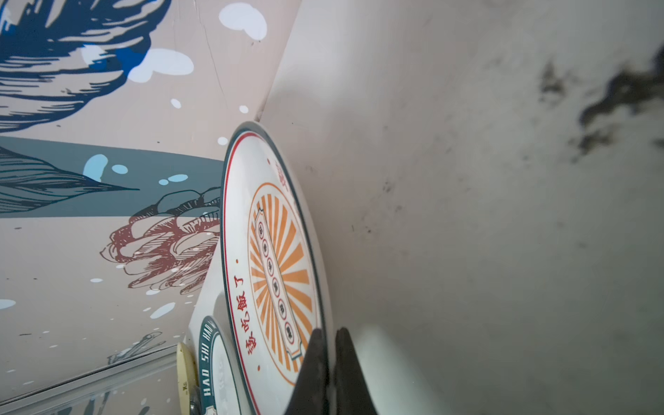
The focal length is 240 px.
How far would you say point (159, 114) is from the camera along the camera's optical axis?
172mm

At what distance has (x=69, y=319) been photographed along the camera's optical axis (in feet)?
1.10

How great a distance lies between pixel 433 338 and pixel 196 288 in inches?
17.12

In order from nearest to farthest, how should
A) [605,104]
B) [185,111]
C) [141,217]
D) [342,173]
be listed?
[605,104] → [342,173] → [185,111] → [141,217]

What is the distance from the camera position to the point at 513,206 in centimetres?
6.3

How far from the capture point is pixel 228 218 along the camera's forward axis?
20.3cm

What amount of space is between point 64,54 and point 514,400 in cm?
24.5

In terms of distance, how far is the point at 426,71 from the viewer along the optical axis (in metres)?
0.08

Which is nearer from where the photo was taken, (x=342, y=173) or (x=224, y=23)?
(x=342, y=173)

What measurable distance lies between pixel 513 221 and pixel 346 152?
0.07 m

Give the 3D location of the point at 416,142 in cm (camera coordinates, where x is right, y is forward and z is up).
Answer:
(3.0, 8.3, 2.1)

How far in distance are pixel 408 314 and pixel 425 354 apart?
0.52 inches

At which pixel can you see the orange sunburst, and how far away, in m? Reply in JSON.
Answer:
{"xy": [275, 252], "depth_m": 0.146}

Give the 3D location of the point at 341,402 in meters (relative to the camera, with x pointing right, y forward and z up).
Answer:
(0.002, 0.062, -0.048)

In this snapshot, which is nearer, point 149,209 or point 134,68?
point 134,68

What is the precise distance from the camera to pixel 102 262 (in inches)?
10.78

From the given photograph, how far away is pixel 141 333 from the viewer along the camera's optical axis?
474 millimetres

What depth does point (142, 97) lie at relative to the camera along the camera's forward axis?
0.16 m
